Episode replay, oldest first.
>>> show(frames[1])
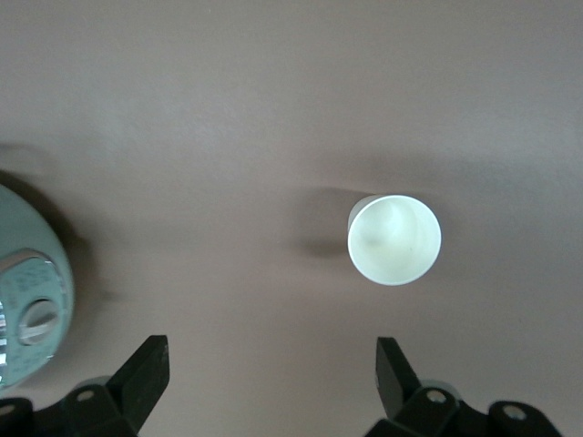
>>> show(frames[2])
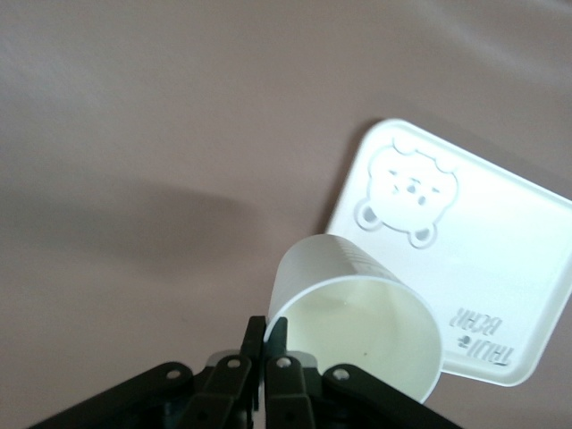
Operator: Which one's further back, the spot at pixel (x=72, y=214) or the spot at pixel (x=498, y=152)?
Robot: the spot at pixel (x=498, y=152)
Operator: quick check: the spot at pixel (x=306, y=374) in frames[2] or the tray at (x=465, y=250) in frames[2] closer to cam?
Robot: the spot at pixel (x=306, y=374) in frames[2]
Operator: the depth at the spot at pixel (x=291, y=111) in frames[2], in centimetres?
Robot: 29.4 cm
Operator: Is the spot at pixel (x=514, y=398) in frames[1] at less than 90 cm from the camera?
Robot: yes
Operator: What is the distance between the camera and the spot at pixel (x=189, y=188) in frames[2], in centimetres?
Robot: 28.8 cm
